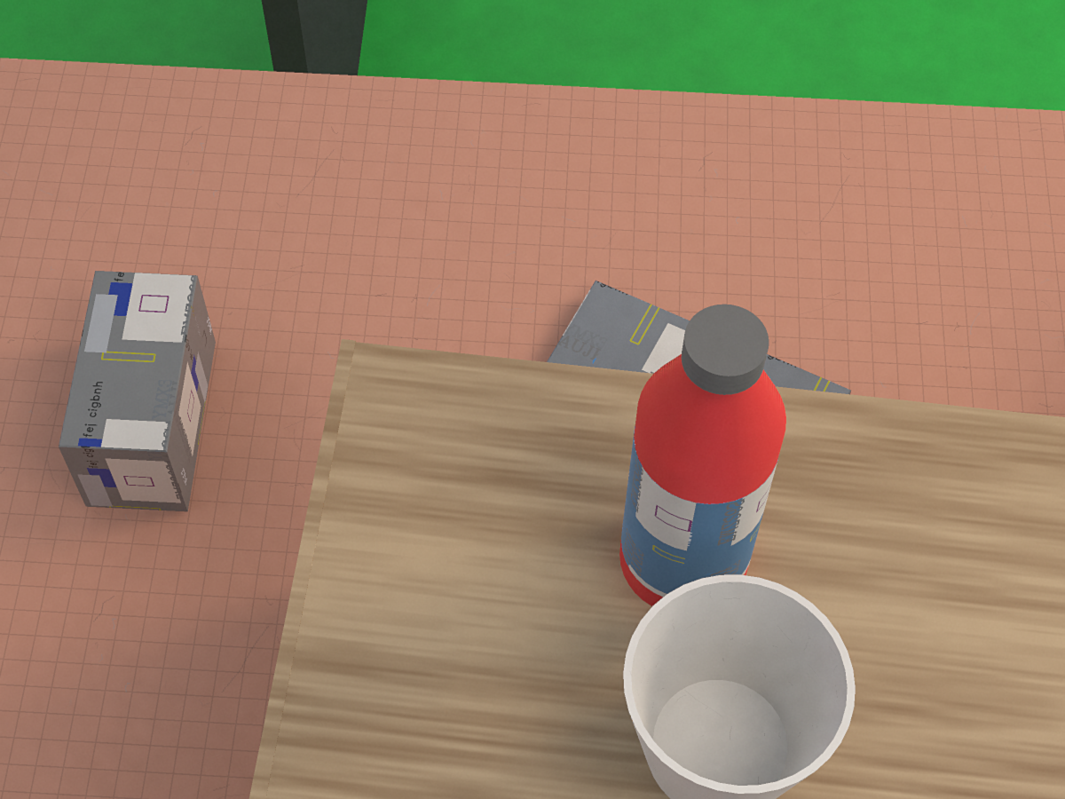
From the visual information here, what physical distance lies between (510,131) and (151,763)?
1.618 feet

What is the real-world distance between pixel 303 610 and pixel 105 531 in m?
0.346

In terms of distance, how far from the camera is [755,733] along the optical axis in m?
0.745

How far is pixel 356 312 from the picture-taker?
3.812 feet

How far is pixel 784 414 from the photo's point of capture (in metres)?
0.678

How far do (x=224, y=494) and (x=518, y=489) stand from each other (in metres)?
0.342

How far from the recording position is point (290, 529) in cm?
108.4

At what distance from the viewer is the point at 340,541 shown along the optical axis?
79.2cm

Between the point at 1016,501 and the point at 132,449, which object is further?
the point at 132,449

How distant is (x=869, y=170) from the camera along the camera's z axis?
1224 mm

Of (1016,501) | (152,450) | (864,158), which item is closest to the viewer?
(1016,501)

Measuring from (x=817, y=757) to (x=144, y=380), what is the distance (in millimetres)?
524

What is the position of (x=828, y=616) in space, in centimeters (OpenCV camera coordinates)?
(12.8, 9.4, 77.6)

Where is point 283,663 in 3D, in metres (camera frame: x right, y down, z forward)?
(-0.106, 0.112, 0.762)

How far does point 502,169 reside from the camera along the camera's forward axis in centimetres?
122.1

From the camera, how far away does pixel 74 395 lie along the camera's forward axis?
1039mm

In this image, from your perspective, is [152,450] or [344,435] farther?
[152,450]
